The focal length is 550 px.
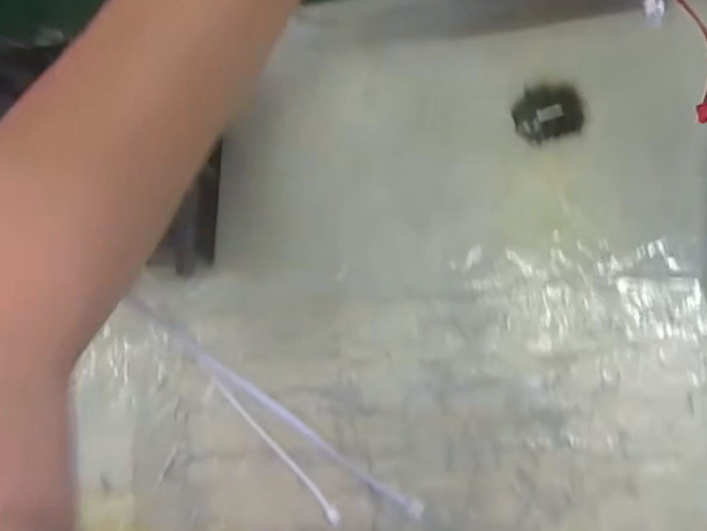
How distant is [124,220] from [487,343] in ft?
0.749

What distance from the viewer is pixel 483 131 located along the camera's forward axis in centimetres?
38.3

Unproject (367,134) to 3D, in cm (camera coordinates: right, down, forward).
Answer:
(1.0, -9.0, 39.7)

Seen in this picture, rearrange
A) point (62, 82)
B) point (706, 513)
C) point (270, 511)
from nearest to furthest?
point (62, 82) < point (706, 513) < point (270, 511)

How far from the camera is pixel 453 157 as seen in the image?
0.384 meters

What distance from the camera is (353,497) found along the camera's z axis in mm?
362

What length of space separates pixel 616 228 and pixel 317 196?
0.655ft

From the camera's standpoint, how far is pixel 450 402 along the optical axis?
1.173 feet

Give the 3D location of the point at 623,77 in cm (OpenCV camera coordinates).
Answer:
(17.2, -11.8, 36.2)

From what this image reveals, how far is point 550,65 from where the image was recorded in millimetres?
377

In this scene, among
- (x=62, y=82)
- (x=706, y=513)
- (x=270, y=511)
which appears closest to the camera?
(x=62, y=82)

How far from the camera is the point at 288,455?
374 millimetres

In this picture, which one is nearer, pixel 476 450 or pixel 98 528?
pixel 476 450

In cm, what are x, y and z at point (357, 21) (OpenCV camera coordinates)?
(0.3, -16.2, 39.4)

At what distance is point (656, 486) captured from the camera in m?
0.324

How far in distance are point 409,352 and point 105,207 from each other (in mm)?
209

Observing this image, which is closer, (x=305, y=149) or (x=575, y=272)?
(x=575, y=272)

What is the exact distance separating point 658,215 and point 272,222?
0.254 metres

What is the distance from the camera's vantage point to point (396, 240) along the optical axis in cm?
38.4

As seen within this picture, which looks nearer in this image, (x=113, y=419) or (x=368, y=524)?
(x=368, y=524)

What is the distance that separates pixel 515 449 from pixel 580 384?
0.059 meters

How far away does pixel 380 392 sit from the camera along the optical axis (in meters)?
0.370

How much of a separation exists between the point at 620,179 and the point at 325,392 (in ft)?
0.787
